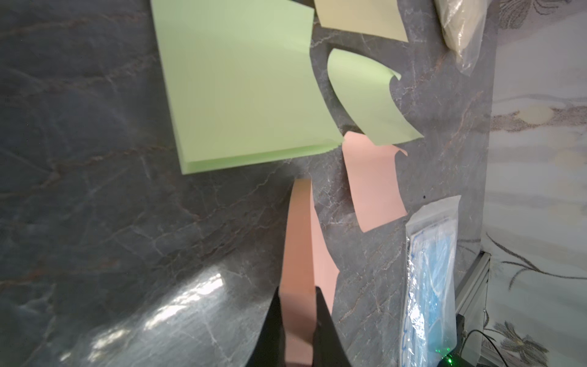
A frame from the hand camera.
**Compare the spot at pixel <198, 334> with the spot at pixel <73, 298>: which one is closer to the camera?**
spot at pixel <73, 298>

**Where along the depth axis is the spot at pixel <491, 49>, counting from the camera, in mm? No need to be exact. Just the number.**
354

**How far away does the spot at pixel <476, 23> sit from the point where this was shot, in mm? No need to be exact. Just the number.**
223

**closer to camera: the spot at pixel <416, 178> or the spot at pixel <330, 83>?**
spot at pixel <330, 83>

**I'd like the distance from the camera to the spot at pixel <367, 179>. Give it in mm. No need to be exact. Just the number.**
172

